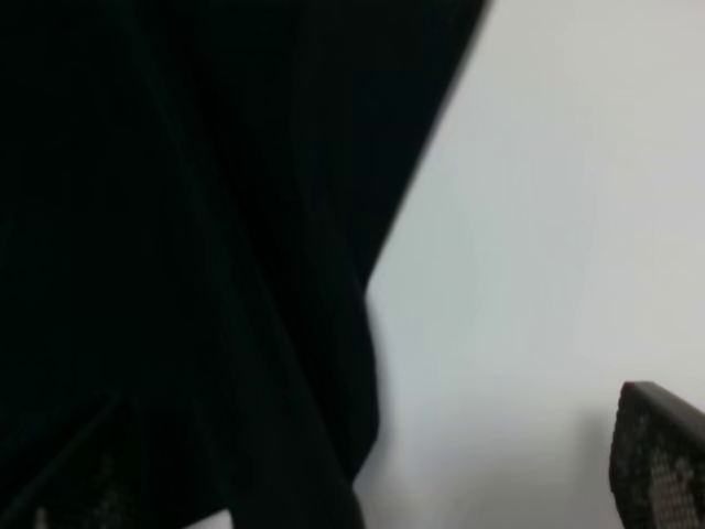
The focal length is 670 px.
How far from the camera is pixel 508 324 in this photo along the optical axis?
0.15 metres

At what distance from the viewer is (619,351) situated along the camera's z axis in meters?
0.15

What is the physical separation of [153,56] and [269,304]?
54mm

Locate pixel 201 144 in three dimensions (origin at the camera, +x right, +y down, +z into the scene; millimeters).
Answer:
(-31, -24, 136)

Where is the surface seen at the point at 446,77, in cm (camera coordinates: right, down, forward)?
(1.9, -3.8, 13.7)

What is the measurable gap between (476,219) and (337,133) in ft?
0.11

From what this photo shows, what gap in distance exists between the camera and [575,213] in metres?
0.14

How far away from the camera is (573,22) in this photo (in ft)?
0.45

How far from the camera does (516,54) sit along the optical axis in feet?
0.45

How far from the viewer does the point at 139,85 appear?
13.4 centimetres

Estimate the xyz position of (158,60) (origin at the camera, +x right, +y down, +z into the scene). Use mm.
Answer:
(-39, -40, 134)

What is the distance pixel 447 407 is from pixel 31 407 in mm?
88

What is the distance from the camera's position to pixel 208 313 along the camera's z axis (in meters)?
0.14

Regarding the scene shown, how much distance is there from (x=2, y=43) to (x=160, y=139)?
3.5cm

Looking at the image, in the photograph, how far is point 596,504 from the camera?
0.16 m

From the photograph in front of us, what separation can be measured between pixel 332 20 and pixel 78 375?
8.9 centimetres

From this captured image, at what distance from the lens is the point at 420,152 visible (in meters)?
0.14

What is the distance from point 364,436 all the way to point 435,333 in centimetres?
2.8
